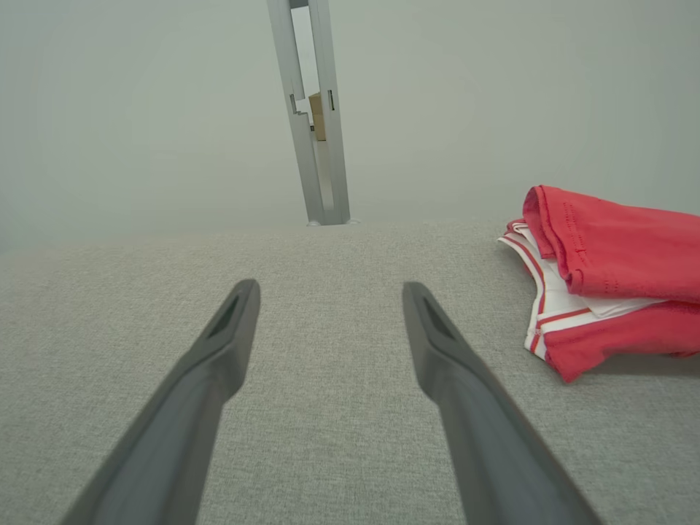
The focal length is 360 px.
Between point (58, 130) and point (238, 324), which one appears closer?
point (238, 324)

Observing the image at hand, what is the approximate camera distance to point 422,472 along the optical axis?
0.199 metres

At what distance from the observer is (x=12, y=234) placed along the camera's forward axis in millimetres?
892

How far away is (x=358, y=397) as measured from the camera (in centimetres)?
23.8

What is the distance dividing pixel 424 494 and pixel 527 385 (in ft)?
0.320

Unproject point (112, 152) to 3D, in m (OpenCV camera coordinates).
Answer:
(-0.531, -0.247, 0.755)

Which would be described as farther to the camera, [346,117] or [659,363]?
[346,117]

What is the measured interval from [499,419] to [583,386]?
8.23 inches

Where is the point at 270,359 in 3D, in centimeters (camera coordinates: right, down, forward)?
(-6.0, 7.4, 26.9)

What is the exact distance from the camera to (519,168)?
2.330 ft

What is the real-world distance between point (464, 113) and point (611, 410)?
0.571m

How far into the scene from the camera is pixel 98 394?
254 millimetres

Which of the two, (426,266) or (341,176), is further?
(341,176)

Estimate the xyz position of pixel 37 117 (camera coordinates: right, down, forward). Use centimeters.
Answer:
(-69.6, -32.6, 72.3)

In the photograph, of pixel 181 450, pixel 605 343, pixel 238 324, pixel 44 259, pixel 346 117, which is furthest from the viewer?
pixel 346 117

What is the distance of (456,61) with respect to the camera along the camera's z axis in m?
0.621

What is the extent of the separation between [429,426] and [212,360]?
17.9cm

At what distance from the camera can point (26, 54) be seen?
0.657m

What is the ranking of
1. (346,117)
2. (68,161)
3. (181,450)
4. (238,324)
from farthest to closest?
(68,161) → (346,117) → (238,324) → (181,450)

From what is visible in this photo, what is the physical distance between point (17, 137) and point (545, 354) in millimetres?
1095

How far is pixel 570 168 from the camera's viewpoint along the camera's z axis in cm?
70.6

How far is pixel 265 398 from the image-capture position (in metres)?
0.242

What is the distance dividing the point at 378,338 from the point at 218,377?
212 millimetres
